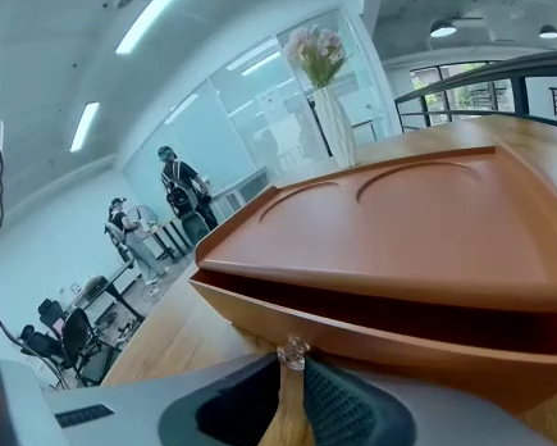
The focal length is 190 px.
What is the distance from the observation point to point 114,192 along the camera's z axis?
3809 millimetres

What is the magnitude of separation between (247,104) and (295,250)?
3.175 m

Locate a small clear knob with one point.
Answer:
[292,351]

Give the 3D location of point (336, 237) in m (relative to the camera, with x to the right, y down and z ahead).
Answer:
(0.031, 0.008, 0.101)

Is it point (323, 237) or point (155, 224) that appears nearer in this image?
point (323, 237)

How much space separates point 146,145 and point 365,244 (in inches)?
179.20

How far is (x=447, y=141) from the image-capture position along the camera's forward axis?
15.20 inches

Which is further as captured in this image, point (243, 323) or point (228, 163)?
point (228, 163)

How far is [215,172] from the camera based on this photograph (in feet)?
10.743

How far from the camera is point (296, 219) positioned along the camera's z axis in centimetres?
15.0

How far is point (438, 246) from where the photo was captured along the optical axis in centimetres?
6.0

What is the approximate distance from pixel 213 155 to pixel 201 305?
3.326 metres

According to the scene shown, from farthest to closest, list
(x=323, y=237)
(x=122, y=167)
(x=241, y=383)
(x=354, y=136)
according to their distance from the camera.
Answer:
(x=122, y=167)
(x=354, y=136)
(x=323, y=237)
(x=241, y=383)

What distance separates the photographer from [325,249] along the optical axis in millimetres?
96

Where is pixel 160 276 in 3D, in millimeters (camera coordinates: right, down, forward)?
(-2218, 922, 3221)

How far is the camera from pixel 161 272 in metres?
3.262

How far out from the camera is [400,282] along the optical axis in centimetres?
5.7

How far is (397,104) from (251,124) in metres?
2.065

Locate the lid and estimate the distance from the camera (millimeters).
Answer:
(429, 228), 71 millimeters
